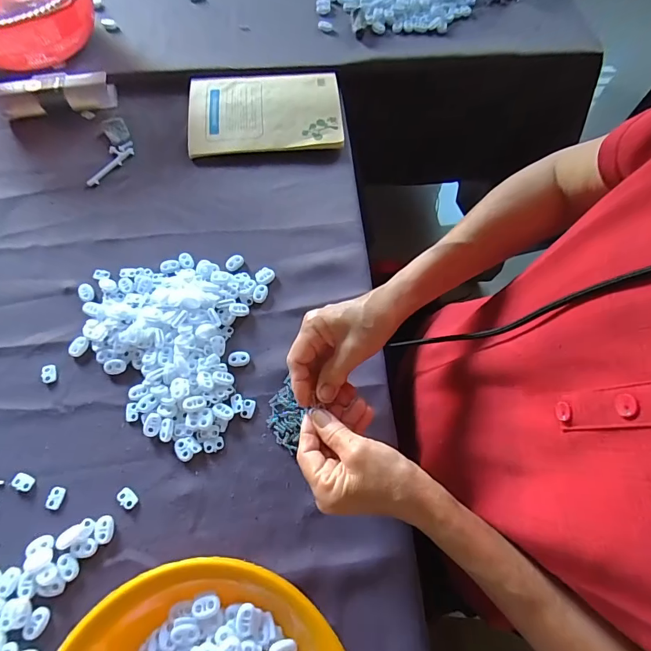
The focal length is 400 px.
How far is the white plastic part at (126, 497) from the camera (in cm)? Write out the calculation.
Endpoints: (119, 491), (135, 507)
Physical size ~ 2.1 cm
Size in the image = sqrt((135 - 119)**2 + (507 - 491)**2) = 23 px
Distance from the camera = focal length * physical size / size in the image = 400 * 2.1 / 23 = 36.5 cm
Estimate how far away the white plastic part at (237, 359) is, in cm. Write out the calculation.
Endpoints: (227, 359), (250, 359)
Physical size ~ 2.4 cm
Size in the image = 250 - 227 = 23 px
Distance from the camera = focal length * physical size / size in the image = 400 * 2.4 / 23 = 41.7 cm
